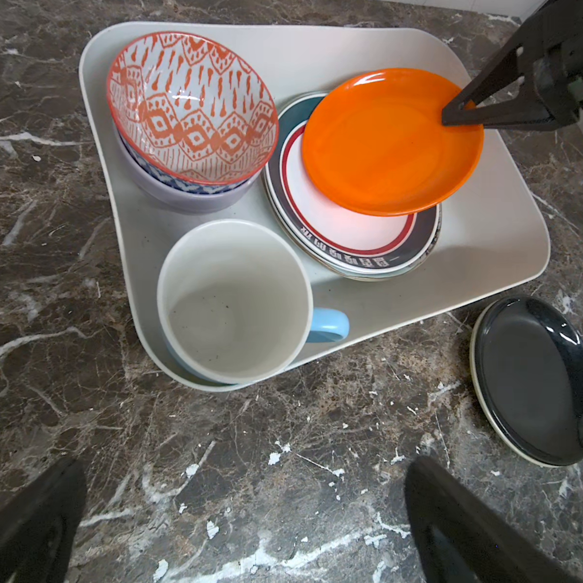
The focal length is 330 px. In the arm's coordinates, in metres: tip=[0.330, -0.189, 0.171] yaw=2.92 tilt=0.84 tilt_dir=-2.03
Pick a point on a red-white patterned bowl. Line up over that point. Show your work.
Red-white patterned bowl: at (191, 104)
Going straight down, the gripper lands at: (186, 441)
Error right in the image ~ -0.014 m
Error up in the image ~ 0.241 m
Image right, in the arm's axes = (cos(yaw), sin(yaw)) = (cos(2.92), sin(2.92)) = (-0.976, 0.220)
Image up, in the arm's axes = (-sin(yaw), cos(yaw)) = (-0.220, -0.976)
Move = error right * image right + error up * image up = -0.014 * (-0.976, 0.220) + 0.241 * (-0.220, -0.976) = (-0.039, -0.238) m
Target = tip + move = (0.330, -0.189) + (-0.039, -0.238) = (0.291, -0.427) m
Length of the move = sqrt((-0.039)**2 + (-0.238)**2) = 0.241 m
Lined up before the move (within 0.02 m)? 0.241 >= 0.02, so no
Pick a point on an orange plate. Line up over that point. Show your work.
Orange plate: at (385, 161)
Going straight down, the gripper lands at: (186, 441)
Error right in the image ~ 0.168 m
Error up in the image ~ 0.224 m
Image right, in the arm's axes = (cos(yaw), sin(yaw)) = (cos(2.92), sin(2.92)) = (-0.976, 0.220)
Image up, in the arm's axes = (-sin(yaw), cos(yaw)) = (-0.220, -0.976)
Move = error right * image right + error up * image up = 0.168 * (-0.976, 0.220) + 0.224 * (-0.220, -0.976) = (-0.213, -0.182) m
Target = tip + move = (0.330, -0.189) + (-0.213, -0.182) = (0.117, -0.371) m
Length of the move = sqrt((-0.213)**2 + (-0.182)**2) = 0.280 m
Lined up before the move (within 0.02 m)? 0.280 >= 0.02, so no
